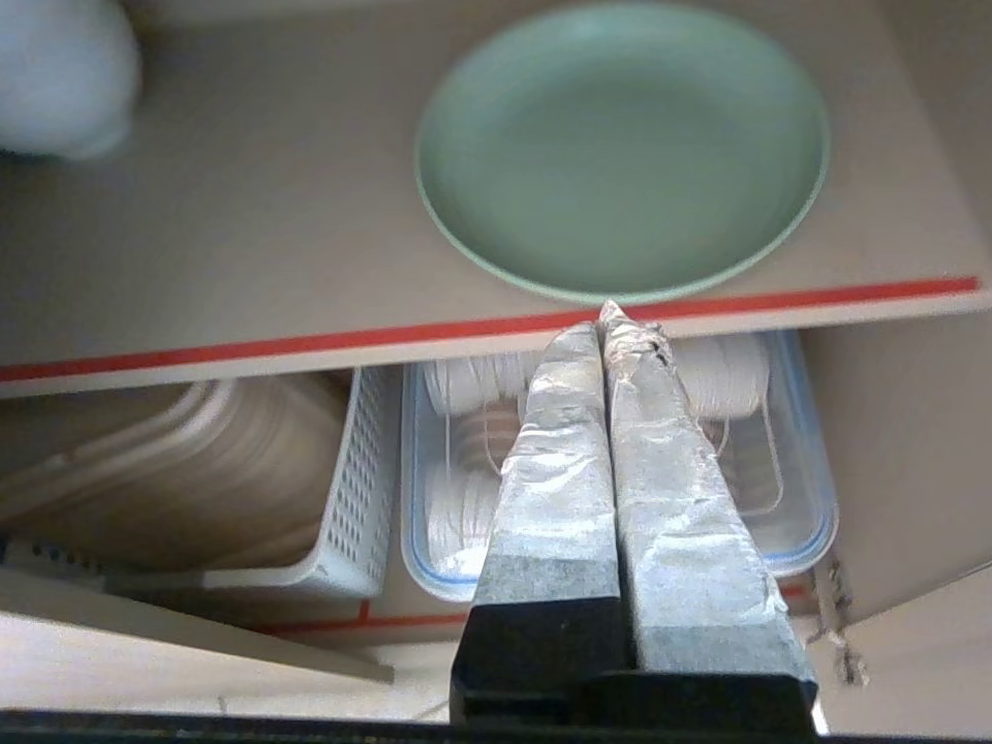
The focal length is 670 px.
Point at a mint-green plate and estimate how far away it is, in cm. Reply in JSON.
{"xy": [624, 135], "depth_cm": 37.5}
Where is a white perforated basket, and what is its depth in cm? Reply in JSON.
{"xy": [340, 569], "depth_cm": 56.0}
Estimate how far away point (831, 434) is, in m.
0.524
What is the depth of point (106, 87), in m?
0.370
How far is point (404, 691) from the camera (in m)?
0.713
